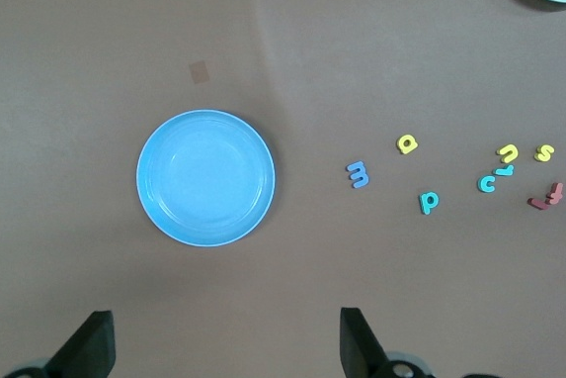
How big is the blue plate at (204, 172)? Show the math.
Actual span ≈ 19.9 cm
Edge pixels: (136, 178), (275, 178)
Span in pixels = 275 − 136 = 139 px
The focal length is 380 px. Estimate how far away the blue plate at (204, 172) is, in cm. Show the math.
Distance from the camera = focal length × actual span / span in pixels = 380 × 19.9 / 139 = 54.4 cm
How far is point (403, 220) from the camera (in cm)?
58.1
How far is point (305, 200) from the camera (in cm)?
57.8
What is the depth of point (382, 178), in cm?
57.4
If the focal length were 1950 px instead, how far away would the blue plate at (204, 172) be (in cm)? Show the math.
Distance from the camera = focal length × actual span / span in pixels = 1950 × 19.9 / 139 = 279.2 cm
